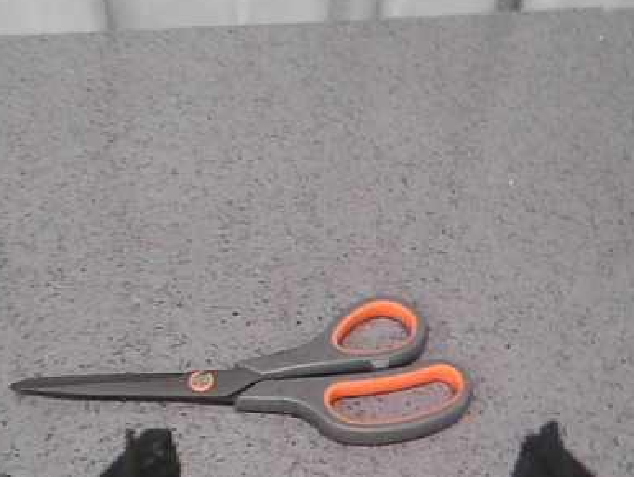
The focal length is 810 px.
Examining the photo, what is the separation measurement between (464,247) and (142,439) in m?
0.349

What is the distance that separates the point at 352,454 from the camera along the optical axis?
1.139ft

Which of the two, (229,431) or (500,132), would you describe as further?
(500,132)

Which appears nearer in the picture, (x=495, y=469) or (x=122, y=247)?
(x=495, y=469)

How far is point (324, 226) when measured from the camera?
0.446 metres

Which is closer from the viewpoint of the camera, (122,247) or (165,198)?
(122,247)

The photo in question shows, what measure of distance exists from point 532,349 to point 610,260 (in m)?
0.083

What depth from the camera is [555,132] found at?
1.707ft

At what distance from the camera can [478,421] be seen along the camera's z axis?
0.362 meters

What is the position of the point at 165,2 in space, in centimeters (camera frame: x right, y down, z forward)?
(-10.8, -16.8, 59.0)

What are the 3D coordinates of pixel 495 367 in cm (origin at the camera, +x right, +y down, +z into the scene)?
(8.6, 6.2, 38.4)

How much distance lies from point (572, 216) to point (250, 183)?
0.187 meters

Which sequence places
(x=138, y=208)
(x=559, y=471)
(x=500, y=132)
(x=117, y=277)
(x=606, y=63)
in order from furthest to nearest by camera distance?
(x=606, y=63)
(x=500, y=132)
(x=138, y=208)
(x=117, y=277)
(x=559, y=471)

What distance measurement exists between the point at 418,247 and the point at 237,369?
0.128 m

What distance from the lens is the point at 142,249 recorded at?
1.391 ft

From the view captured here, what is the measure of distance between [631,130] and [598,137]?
1.04 inches

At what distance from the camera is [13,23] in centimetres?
55.3

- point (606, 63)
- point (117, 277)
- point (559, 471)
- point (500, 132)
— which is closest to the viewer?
point (559, 471)

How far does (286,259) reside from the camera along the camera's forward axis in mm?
426

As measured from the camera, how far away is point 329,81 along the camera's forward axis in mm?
544

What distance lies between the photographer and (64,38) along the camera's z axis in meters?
0.558

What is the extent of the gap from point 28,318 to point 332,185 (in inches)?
7.07

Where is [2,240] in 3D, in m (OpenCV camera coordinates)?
(-0.160, 0.001, 0.423)
